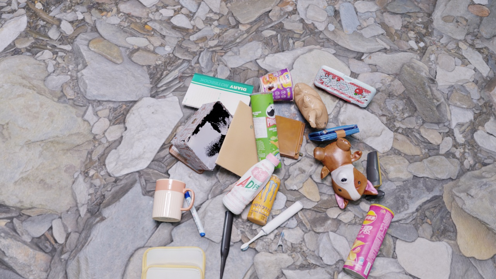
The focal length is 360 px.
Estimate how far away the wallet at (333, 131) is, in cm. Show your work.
Opposite edges: (309, 138), (358, 127)
Physical span ≈ 15.8 cm
Span in the image = √((358 − 309)² + (138 − 127)²) = 50 px
Depth = focal length × physical span / span in the image = 360 × 15.8 / 50 = 113.8 cm
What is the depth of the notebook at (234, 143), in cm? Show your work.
Opposite edges: (250, 107), (225, 169)
Physical span ≈ 20.2 cm
Span in the image = √((250 − 225)² + (169 − 107)²) = 67 px
Depth = focal length × physical span / span in the image = 360 × 20.2 / 67 = 108.5 cm
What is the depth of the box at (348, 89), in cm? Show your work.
Opposite edges: (316, 74), (371, 99)
Physical span ≈ 20.5 cm
Span in the image = √((371 − 316)² + (99 − 74)²) = 60 px
Depth = focal length × physical span / span in the image = 360 × 20.5 / 60 = 123.0 cm
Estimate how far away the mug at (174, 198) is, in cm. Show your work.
Opposite edges: (172, 179), (172, 222)
Physical span ≈ 12.1 cm
Span in the image = 222 − 179 = 43 px
Depth = focal length × physical span / span in the image = 360 × 12.1 / 43 = 101.3 cm
